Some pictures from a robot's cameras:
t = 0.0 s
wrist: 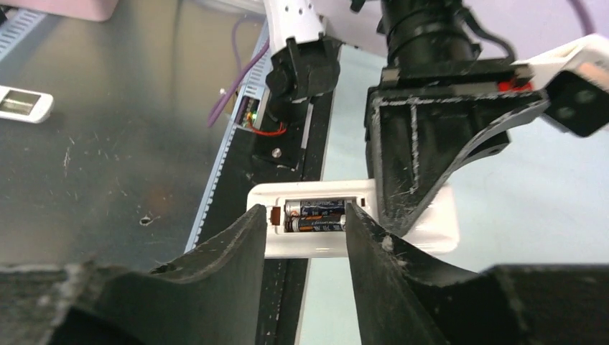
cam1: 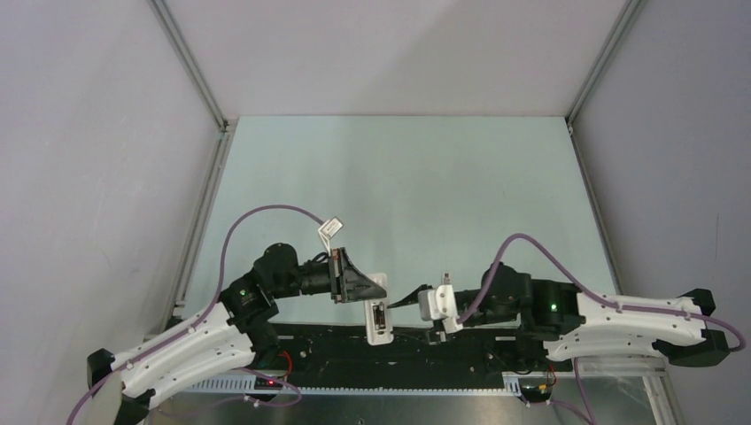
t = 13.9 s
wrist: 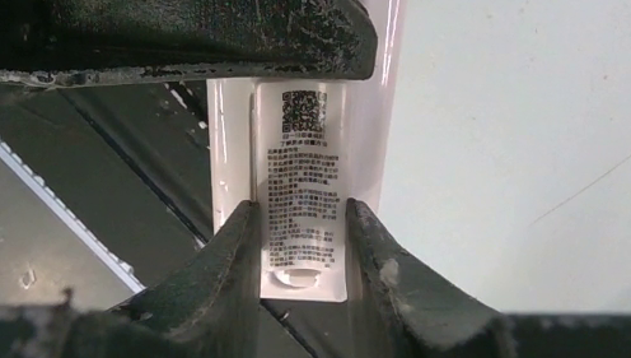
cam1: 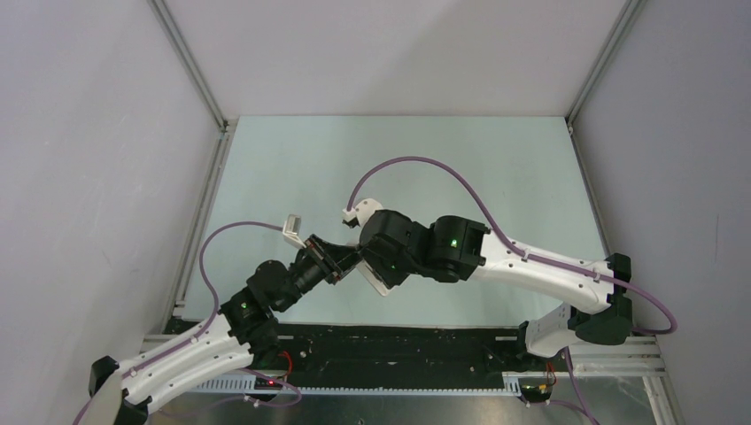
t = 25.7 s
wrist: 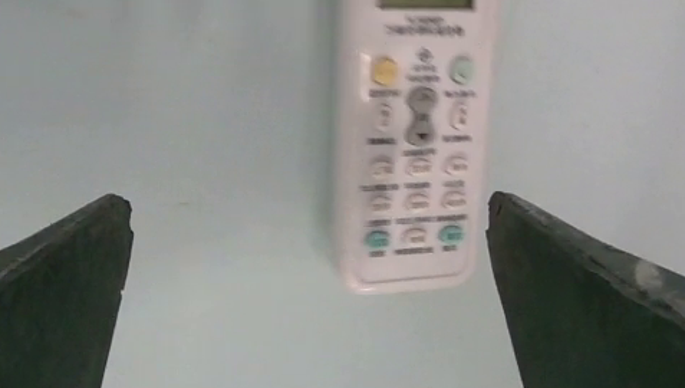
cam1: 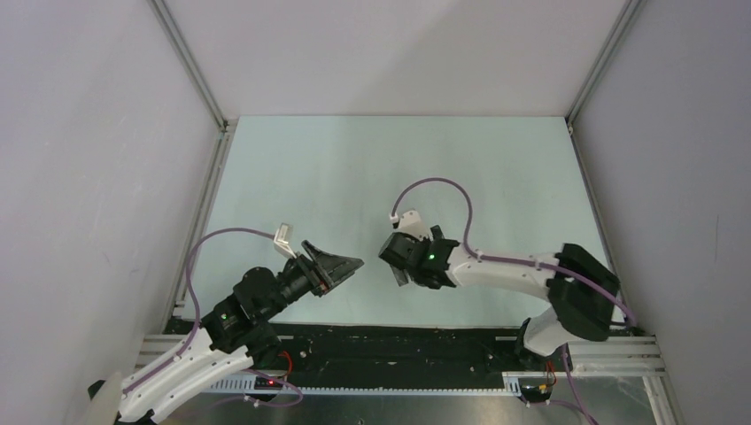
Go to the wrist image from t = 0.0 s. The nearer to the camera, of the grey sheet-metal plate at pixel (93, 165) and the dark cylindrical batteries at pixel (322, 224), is the dark cylindrical batteries.
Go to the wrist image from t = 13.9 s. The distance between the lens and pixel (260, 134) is 14 cm.
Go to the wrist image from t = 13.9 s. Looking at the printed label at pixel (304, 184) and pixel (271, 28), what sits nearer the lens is pixel (271, 28).
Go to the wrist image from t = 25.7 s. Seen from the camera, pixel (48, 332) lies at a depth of 10 cm.
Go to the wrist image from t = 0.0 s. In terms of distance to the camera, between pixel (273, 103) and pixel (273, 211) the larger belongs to pixel (273, 103).
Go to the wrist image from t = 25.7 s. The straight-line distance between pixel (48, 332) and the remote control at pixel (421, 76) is 13 cm.
